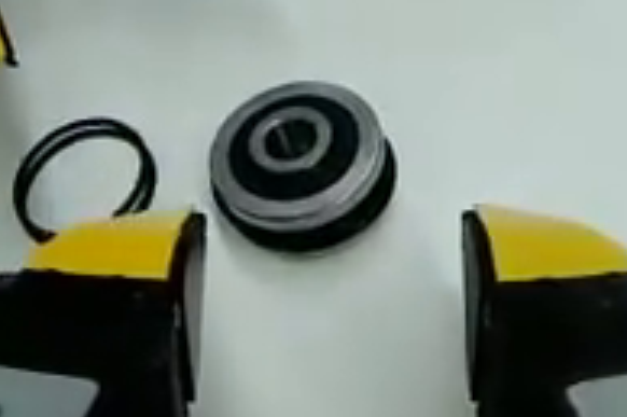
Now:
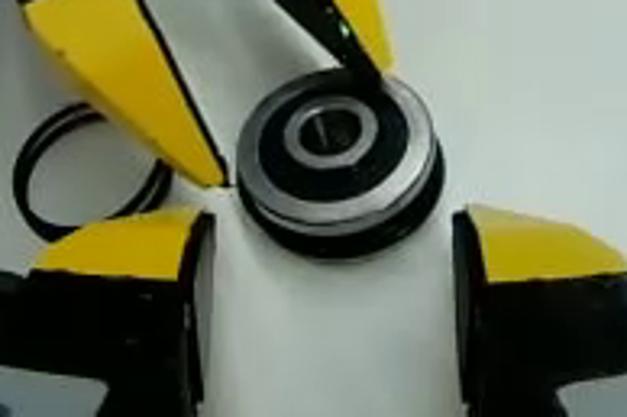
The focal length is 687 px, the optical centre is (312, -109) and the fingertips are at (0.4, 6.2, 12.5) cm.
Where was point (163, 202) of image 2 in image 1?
[150, 205]
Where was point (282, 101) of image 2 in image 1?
[249, 113]
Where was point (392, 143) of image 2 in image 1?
[345, 147]
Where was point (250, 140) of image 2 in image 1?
[220, 149]
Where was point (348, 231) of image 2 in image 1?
[309, 226]
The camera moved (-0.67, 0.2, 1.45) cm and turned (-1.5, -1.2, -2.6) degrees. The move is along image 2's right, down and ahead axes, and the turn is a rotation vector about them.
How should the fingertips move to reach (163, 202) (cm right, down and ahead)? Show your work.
In image 1: (150, 205)
Lens distortion: too large to triangulate
Depth by eye: about 14.8 cm
Right of the camera: about -3.5 cm
Down from the camera: about 7.3 cm
Offset = (right, down, depth) - fingertips = (-3.5, 7.3, 14.8) - (0.4, 6.2, 12.5) = (-3.9, 1.1, 2.3) cm
If I closed now, would that point be between the fingertips? no
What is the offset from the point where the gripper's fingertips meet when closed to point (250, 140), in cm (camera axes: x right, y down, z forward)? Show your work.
In image 1: (220, 149)
Lens distortion: too large to triangulate
Depth by eye: about 13.9 cm
Right of the camera: about -1.3 cm
Down from the camera: about 5.3 cm
Offset = (right, down, depth) - fingertips = (-1.3, 5.3, 13.9) - (0.4, 6.2, 12.5) = (-1.7, -0.9, 1.4) cm
If I closed now, would that point be between the fingertips? maybe
